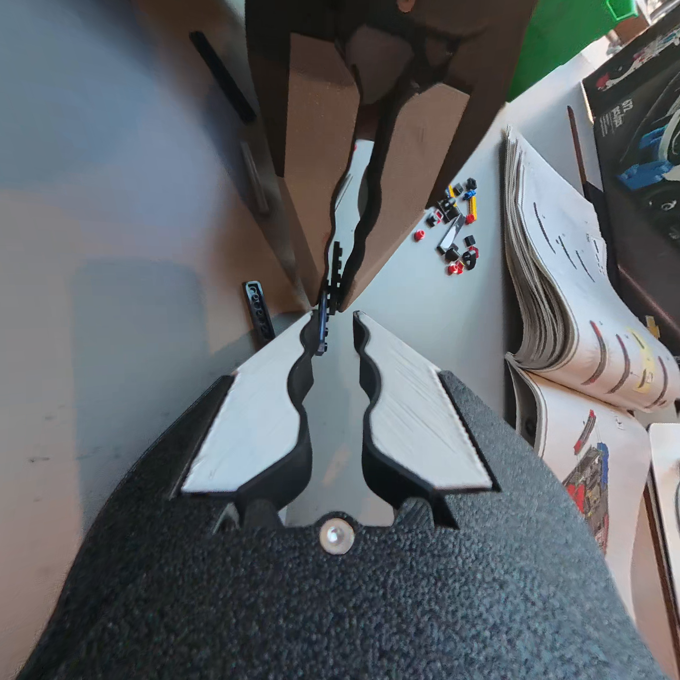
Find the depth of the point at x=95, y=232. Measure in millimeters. 124 mm
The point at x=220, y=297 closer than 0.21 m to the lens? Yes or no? yes
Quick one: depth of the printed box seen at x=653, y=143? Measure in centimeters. 40.3 cm
